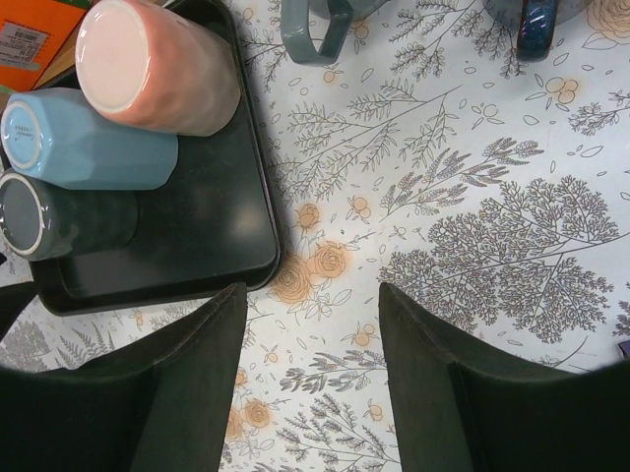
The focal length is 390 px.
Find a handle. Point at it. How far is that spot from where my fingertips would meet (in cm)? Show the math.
Where the fingertips would meet: pixel (311, 290), depth ≈ 14.9 cm
Handle: pixel (530, 43), depth ≈ 17.4 cm
Forward = object depth - fingertip depth = 17.4 - 14.9 = 2.5 cm
Right of the fingertips ≈ 9.9 cm
Down from the fingertips ≈ -10.9 cm
Total distance = √(forward² + right² + down²) = √(2.5² + 9.9² + (-10.9)²) = 14.9 cm
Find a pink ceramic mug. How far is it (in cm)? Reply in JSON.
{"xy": [156, 73], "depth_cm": 24.6}
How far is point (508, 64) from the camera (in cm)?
23.6
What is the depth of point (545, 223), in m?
0.241
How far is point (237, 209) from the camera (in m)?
0.337
